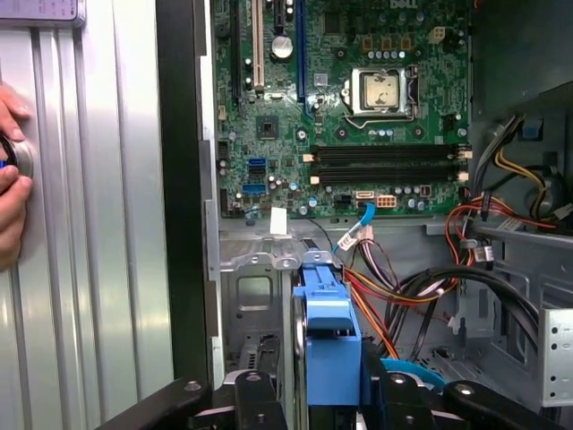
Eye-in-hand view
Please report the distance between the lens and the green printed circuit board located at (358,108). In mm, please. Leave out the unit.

336

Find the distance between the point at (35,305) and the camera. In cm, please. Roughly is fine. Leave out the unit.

36

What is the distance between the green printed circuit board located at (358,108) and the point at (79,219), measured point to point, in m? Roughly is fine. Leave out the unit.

0.30

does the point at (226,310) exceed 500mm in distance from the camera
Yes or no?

No.

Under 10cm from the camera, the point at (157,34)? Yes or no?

No.

